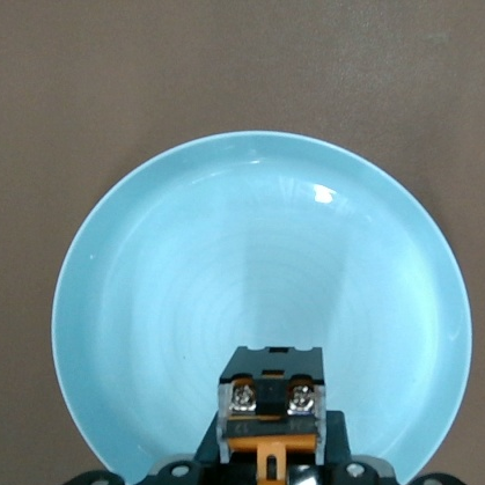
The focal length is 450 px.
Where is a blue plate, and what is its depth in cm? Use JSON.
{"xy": [258, 240], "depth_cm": 20.5}
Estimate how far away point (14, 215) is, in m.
0.207
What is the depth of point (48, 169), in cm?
20.3
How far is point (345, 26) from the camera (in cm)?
19.3
